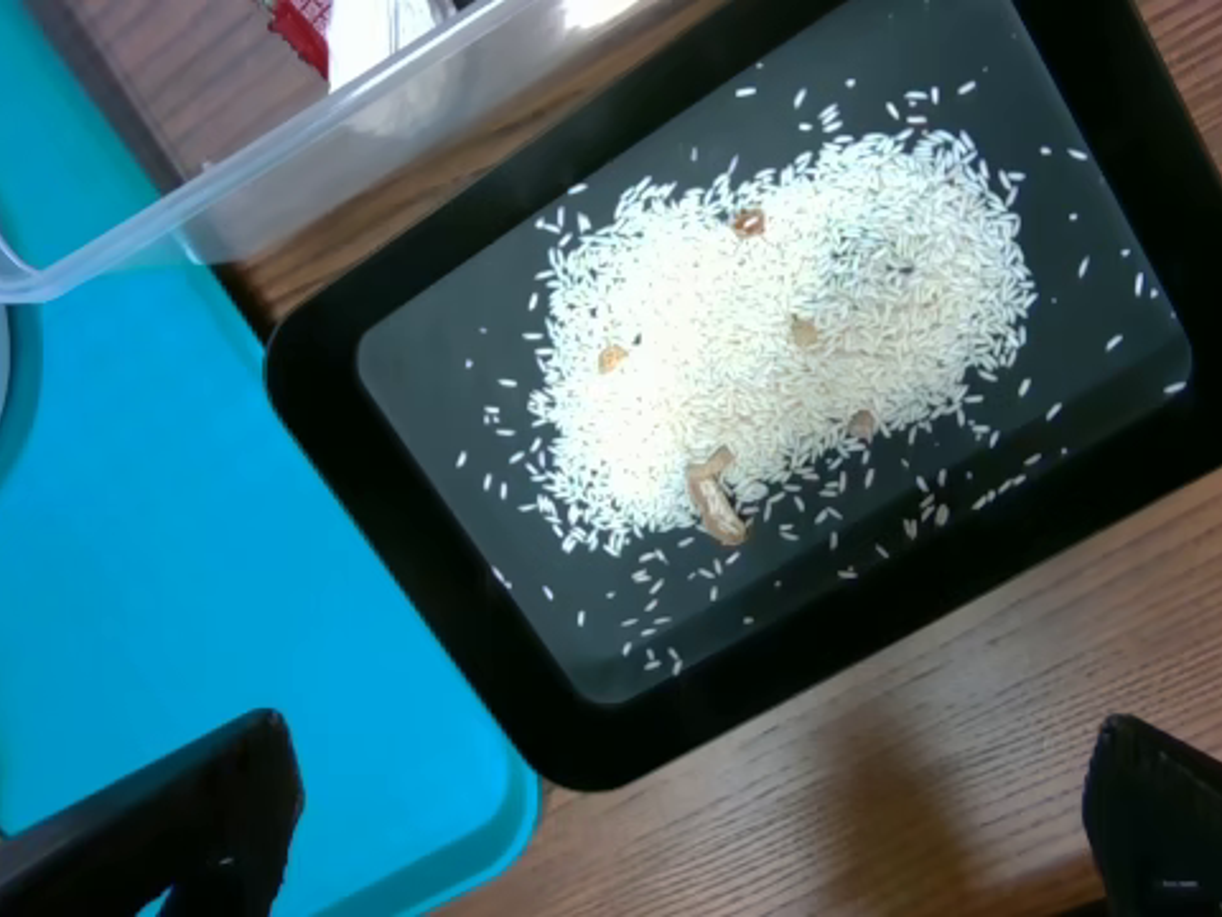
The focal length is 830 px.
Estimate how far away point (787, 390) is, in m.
0.285
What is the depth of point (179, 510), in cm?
31.1
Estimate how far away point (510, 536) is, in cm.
30.4
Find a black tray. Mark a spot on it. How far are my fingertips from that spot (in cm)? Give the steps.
Where the fingertips would meet: at (686, 758), depth ≈ 9.5 cm
Black tray: at (1179, 396), depth ≈ 27.8 cm
Forward = object depth − fingertip depth = 27.8 − 9.5 = 18.3 cm
Right of the fingertips ≈ 16.7 cm
Down from the fingertips ≈ -5.5 cm
Distance = √(forward² + right² + down²) = √(18.3² + 16.7² + (-5.5)²) = 25.4 cm
